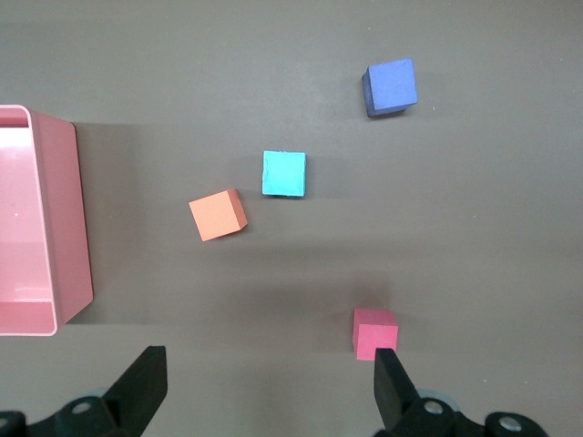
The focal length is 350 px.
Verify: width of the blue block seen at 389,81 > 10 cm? nope
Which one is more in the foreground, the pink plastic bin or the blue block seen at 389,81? the blue block
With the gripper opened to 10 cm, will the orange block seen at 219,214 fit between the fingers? yep
